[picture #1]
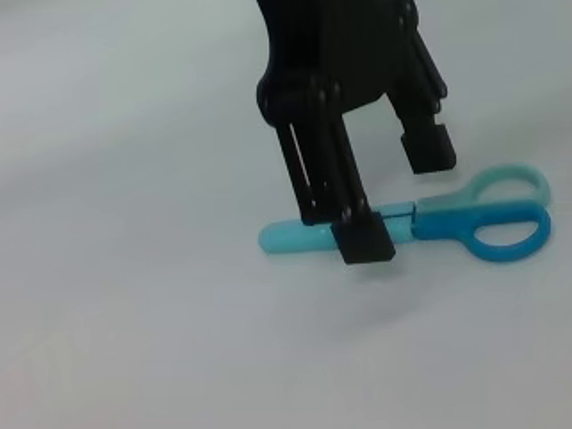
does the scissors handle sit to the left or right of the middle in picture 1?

right

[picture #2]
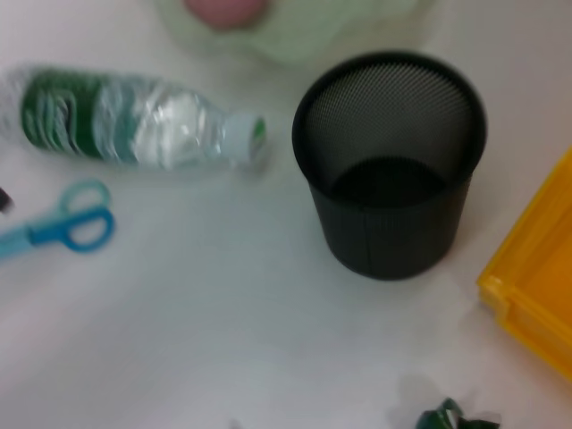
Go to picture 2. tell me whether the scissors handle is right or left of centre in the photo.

left

